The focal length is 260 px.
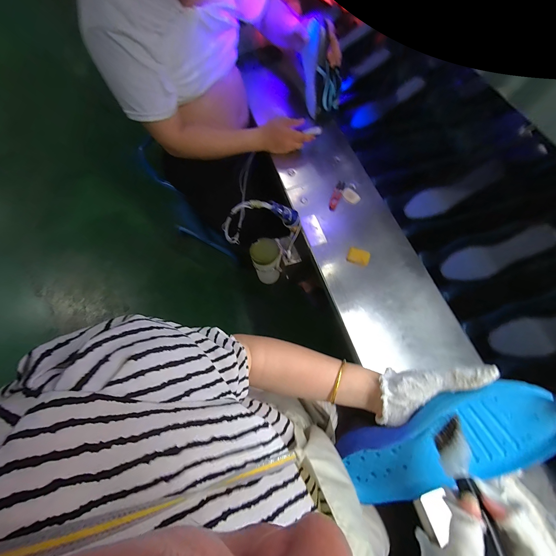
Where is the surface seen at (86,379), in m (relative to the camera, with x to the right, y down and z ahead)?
(-0.099, 0.052, 0.134)

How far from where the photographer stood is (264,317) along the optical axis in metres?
1.304

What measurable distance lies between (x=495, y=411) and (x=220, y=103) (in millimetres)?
922

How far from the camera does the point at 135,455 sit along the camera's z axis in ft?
0.429

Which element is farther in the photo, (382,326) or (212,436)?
(382,326)

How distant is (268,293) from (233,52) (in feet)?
3.023

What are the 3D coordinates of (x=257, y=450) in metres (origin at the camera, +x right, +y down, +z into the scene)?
(-0.015, 0.127, 0.191)

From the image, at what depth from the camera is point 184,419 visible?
0.155 meters

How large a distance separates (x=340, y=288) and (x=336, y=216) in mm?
205

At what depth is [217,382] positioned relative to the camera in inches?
7.82

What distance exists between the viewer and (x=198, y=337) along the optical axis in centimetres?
26.2

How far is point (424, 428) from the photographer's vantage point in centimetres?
30.1

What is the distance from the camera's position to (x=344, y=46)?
998 mm

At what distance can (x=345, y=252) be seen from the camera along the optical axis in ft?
2.090

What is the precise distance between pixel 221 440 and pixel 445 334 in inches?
21.41

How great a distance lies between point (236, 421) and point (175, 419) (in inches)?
1.72

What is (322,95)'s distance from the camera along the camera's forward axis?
74.9 cm

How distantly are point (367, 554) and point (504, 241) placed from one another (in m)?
0.718

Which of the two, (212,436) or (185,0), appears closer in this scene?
(212,436)

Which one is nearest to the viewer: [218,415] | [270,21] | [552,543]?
[218,415]

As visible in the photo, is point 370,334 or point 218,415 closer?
point 218,415

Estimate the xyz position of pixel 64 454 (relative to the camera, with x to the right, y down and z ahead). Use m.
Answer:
(-0.094, 0.078, 0.114)

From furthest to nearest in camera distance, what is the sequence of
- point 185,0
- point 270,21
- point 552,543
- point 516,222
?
point 270,21, point 516,222, point 185,0, point 552,543
